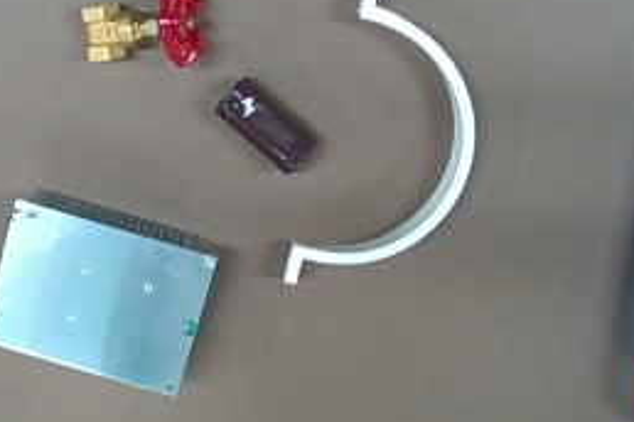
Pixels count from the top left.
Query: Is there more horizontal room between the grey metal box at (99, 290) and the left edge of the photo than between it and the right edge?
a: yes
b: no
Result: b
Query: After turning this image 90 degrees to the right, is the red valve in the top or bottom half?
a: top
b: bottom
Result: a
